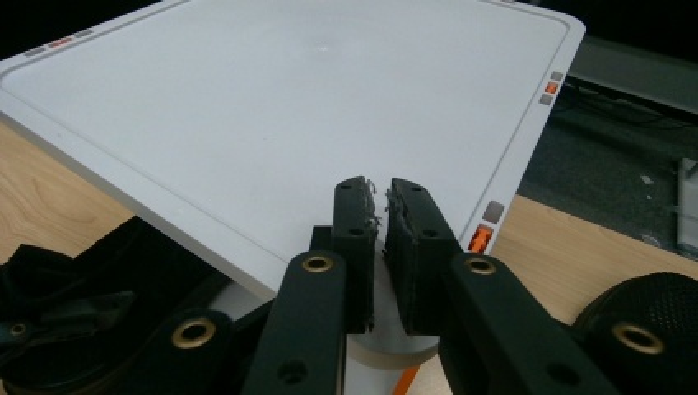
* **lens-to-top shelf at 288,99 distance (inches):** 6.5
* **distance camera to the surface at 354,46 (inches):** 8.0
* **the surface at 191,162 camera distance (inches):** 5.1
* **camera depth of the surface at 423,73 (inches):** 7.3
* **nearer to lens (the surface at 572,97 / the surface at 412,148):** surface at 412,148
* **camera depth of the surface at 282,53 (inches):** 7.7
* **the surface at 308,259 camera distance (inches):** 2.8
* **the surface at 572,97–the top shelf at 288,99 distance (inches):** 76.3
